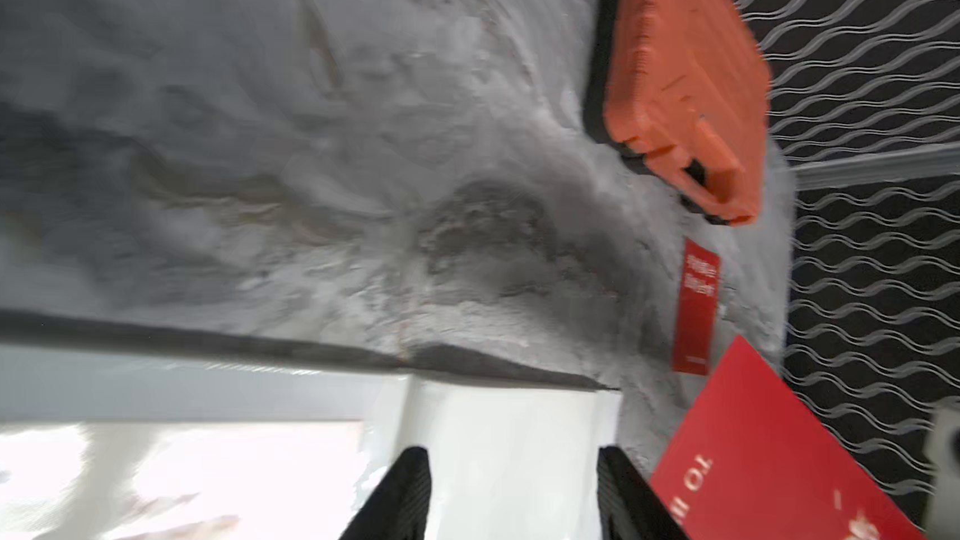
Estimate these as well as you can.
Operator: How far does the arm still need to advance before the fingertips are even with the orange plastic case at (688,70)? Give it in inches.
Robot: 11.2
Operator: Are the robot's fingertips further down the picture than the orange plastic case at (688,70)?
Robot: yes
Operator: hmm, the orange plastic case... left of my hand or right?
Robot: right
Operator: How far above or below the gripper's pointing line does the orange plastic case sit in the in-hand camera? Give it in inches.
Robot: 3.1 up
